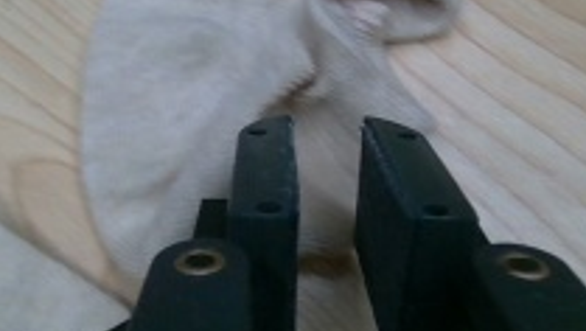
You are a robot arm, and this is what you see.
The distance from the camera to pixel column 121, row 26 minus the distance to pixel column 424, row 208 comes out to 66 mm.
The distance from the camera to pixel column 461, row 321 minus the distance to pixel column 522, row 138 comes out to -56 mm.
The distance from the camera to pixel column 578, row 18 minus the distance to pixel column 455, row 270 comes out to 70 mm.
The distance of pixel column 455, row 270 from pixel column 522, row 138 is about 65 mm.
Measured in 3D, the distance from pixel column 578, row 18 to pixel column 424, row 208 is 95 mm.
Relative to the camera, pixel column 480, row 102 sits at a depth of 131 mm.
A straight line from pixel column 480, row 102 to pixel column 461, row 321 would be 71 mm long.
